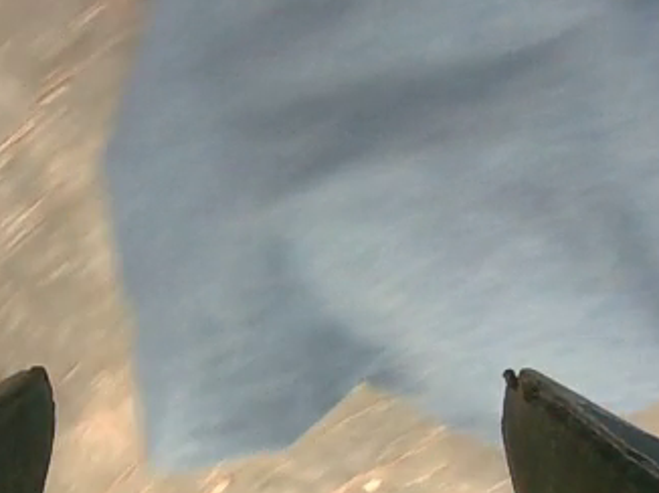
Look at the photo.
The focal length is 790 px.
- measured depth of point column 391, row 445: 315 millimeters.
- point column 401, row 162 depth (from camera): 265 millimeters.
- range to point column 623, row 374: 292 millimeters.
